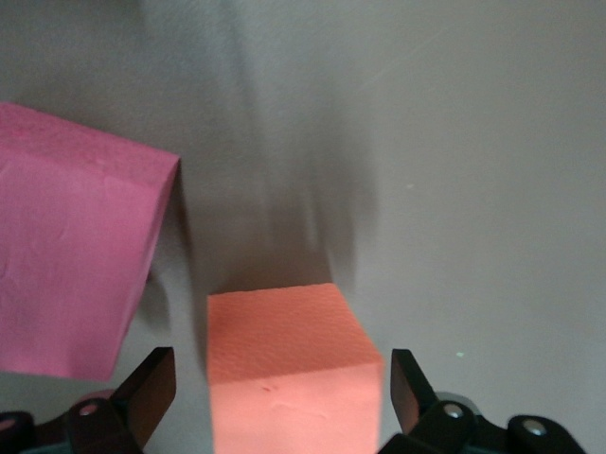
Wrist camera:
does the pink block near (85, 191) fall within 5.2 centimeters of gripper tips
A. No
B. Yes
A
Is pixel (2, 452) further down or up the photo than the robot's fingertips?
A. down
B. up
A
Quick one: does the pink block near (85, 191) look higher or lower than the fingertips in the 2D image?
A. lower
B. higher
B
